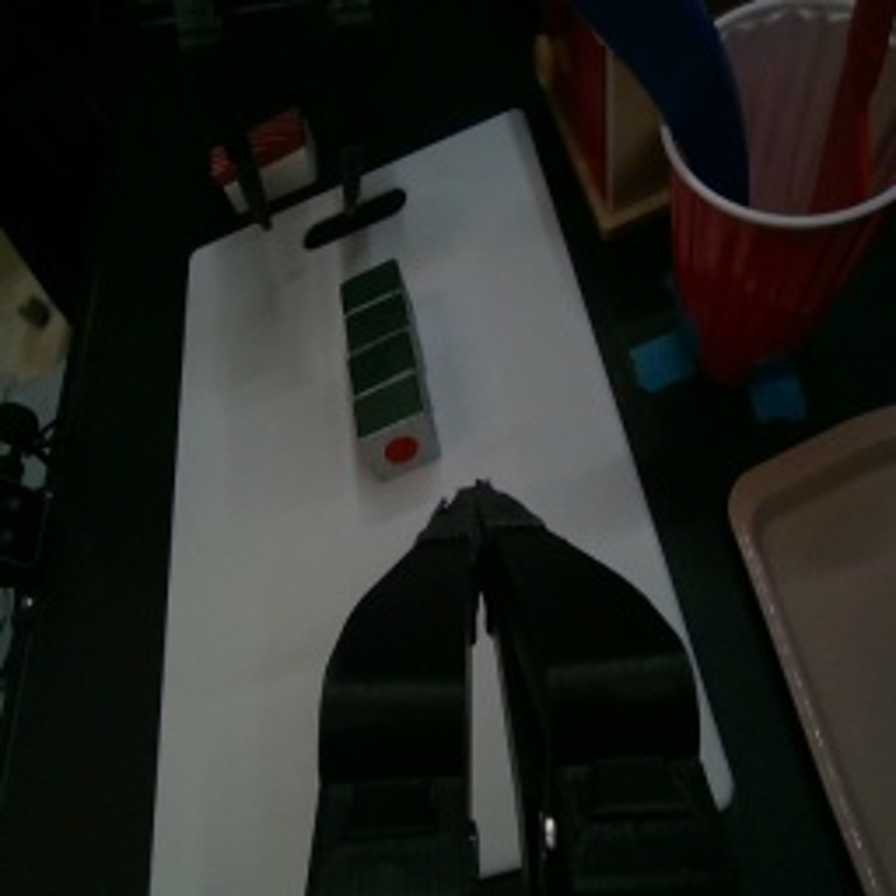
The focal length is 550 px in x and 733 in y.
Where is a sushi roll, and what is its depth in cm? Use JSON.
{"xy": [383, 369], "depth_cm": 28.5}
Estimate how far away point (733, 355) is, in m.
0.249
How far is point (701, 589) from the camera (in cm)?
23.8
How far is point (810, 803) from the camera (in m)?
0.199
